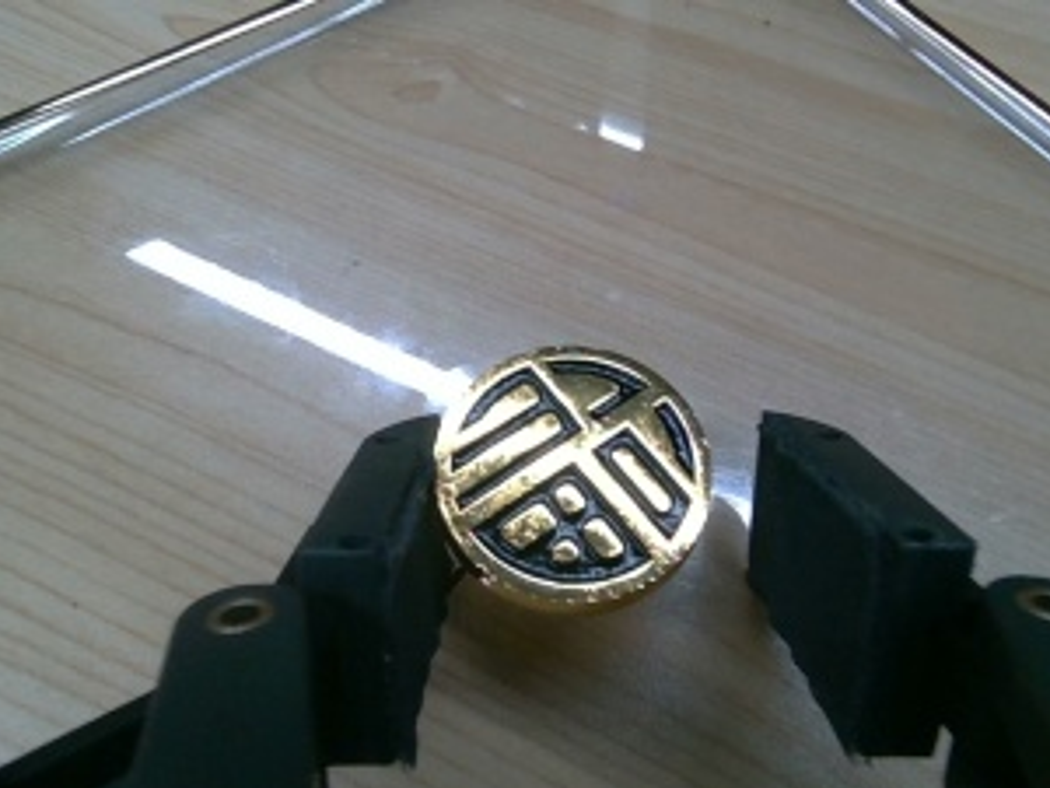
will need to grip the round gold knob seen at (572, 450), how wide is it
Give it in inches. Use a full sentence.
Measured across, the round gold knob seen at (572, 450) comes to 1.2 in.
